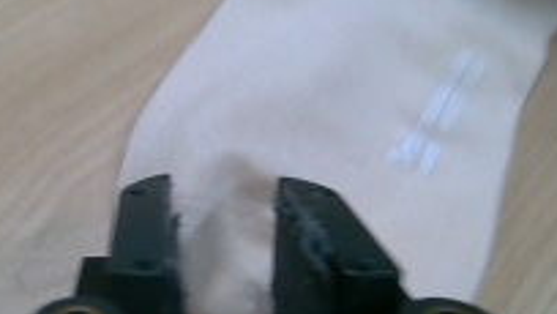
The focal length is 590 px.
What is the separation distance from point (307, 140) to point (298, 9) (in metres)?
0.05

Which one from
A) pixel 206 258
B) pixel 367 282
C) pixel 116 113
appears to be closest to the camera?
pixel 367 282

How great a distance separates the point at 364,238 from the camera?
83 mm

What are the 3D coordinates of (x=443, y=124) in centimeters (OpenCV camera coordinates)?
(3.8, -0.7, 15.2)

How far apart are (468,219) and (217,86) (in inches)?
2.36

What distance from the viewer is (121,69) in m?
0.14

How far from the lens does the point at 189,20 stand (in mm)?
156

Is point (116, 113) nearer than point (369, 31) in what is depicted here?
Yes

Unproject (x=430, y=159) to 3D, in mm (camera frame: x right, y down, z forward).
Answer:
(33, 1, 141)

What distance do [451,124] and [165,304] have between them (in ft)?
0.33

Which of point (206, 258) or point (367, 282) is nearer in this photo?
point (367, 282)

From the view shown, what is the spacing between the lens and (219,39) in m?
0.15

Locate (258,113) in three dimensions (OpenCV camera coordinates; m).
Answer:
(-0.005, -0.009, 0.128)

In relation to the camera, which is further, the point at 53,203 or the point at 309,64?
the point at 309,64

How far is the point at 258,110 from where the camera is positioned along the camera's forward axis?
0.424 feet

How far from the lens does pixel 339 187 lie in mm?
124

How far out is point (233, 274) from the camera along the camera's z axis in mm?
98

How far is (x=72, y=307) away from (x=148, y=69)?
84mm

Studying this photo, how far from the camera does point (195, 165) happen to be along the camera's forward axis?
113 mm

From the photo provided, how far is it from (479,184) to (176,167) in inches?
2.74

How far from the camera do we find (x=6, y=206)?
4.35 inches

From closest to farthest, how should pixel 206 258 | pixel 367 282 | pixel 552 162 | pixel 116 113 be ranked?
pixel 367 282, pixel 206 258, pixel 116 113, pixel 552 162

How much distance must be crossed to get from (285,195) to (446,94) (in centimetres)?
7.7
